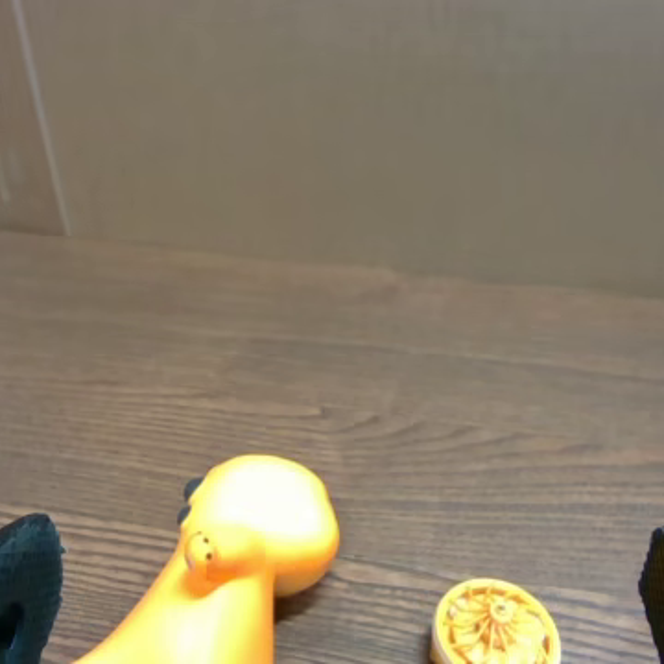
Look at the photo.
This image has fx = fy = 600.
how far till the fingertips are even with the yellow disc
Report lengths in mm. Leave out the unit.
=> 100
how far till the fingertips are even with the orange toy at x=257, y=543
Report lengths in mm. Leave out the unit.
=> 101
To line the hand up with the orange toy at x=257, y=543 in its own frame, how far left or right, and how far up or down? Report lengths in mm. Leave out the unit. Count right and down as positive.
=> (-38, 102)
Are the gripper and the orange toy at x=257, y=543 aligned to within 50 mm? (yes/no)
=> no
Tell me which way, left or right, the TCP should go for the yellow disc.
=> right
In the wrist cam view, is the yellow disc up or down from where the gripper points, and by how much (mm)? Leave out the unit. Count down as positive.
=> 144
